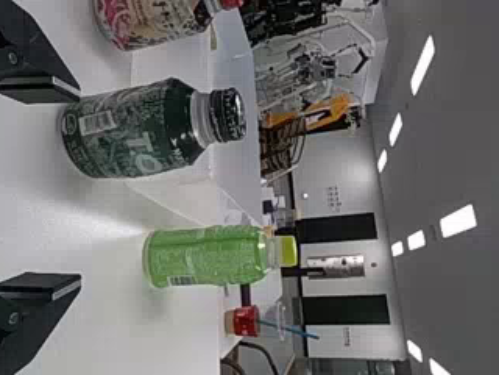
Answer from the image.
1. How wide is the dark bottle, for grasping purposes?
6.2cm
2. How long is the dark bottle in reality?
13.7cm
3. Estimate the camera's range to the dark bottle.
23.0cm
